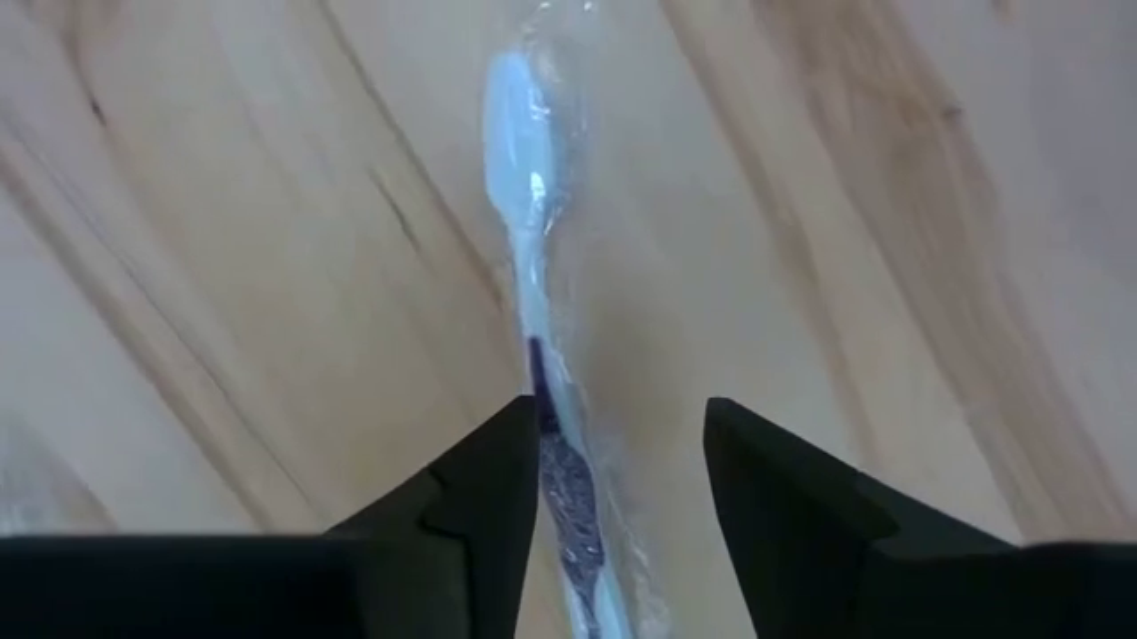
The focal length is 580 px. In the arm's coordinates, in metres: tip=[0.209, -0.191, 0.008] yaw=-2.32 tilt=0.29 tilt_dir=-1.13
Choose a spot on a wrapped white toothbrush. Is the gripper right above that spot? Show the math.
Wrapped white toothbrush: pixel (517, 160)
Where the gripper would land: (606, 395)
Offset right in the picture ~ -0.020 m
Offset up in the picture ~ 0.051 m
Picture right, in the arm's axes = (cos(yaw), sin(yaw)) = (cos(-2.32), sin(-2.32)) = (-0.681, -0.732)
Picture up, in the arm's axes = (-sin(yaw), cos(yaw)) = (0.732, -0.681)
Move = offset right * picture right + offset up * picture up = -0.020 * (-0.681, -0.732) + 0.051 * (0.732, -0.681) = (0.051, -0.020) m
New position = tip + move = (0.209, -0.191) + (0.051, -0.020) = (0.260, -0.211) m
Length of the move = sqrt(0.051**2 + (-0.020)**2) = 0.055 m
Lined up (within 0.02 m)? 0.055 >= 0.02, so no
